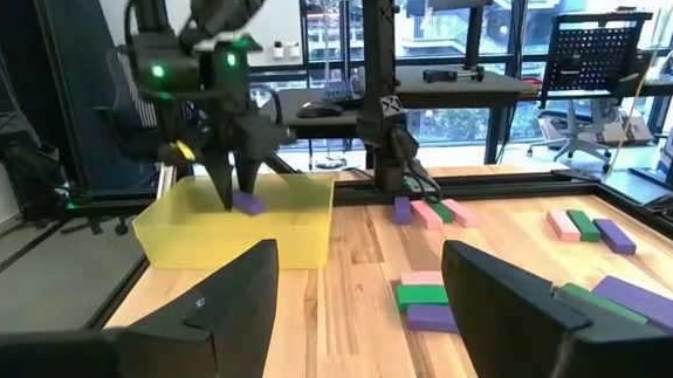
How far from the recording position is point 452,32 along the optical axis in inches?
120.25

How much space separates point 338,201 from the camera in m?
0.664

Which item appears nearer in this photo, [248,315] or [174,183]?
[248,315]

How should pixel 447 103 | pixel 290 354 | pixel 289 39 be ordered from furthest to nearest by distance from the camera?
pixel 289 39, pixel 447 103, pixel 290 354

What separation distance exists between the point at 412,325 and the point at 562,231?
11.77 inches

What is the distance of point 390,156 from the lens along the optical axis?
0.648 meters

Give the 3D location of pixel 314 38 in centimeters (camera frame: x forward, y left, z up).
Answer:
(324.4, 19.1, 128.9)

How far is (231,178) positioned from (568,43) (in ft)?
7.248

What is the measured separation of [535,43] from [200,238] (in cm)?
378.4

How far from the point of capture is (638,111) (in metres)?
3.471

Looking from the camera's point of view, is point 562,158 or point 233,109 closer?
point 233,109

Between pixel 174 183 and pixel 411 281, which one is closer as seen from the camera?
pixel 411 281

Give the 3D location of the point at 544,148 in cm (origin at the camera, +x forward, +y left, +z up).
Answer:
(349.8, -192.0, 37.7)

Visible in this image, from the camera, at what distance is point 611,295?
1.319 ft

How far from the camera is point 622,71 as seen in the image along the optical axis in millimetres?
2104

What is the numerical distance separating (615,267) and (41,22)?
2.736 m

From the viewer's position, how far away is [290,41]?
10.576 ft

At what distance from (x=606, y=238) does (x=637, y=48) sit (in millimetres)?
2166

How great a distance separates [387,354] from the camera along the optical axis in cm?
35.4

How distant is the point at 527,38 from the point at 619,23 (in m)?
1.490

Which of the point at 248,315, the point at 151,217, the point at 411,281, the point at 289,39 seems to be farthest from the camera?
the point at 289,39

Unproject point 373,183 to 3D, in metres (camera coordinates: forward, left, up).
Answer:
(0.689, -0.068, 0.010)

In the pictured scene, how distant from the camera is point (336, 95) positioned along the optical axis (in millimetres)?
1158
